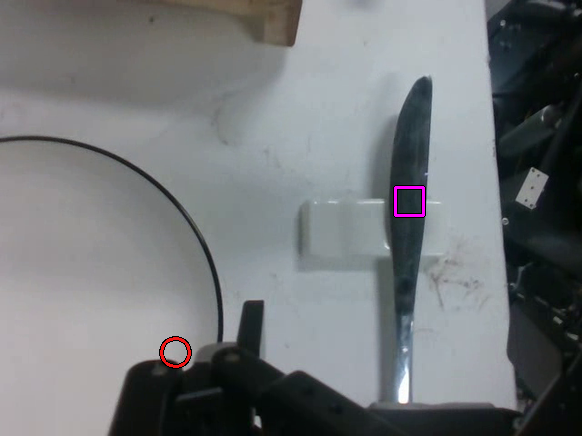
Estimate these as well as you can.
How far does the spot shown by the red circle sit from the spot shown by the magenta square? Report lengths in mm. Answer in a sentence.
Between the spot shown by the magenta square and the spot shown by the red circle, the distance is 136 mm.

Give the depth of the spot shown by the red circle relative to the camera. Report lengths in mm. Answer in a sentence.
The scene depth at the spot shown by the red circle is 270 mm.

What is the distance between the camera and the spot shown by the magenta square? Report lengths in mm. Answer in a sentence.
The depth of the spot shown by the magenta square is 268 mm.

